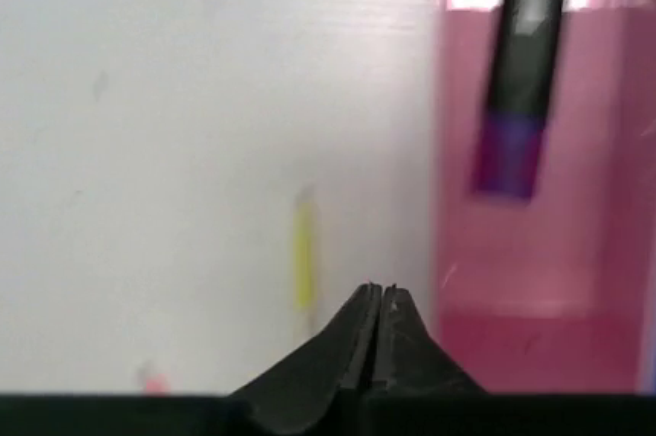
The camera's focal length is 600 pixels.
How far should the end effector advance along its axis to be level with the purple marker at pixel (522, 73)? ~9.7 centimetres
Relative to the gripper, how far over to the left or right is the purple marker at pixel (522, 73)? right: 4.7 centimetres
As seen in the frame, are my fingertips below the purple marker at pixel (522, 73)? yes
